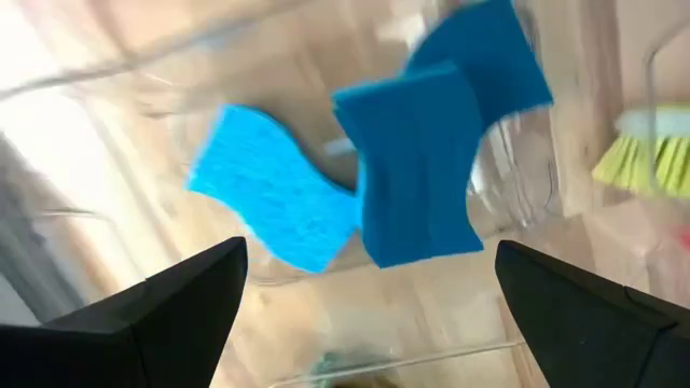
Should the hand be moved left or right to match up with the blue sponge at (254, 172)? left
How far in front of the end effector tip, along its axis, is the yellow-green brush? 3.8 inches
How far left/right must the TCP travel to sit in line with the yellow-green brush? right: 5.8 inches
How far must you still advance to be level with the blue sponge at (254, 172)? 3.9 inches
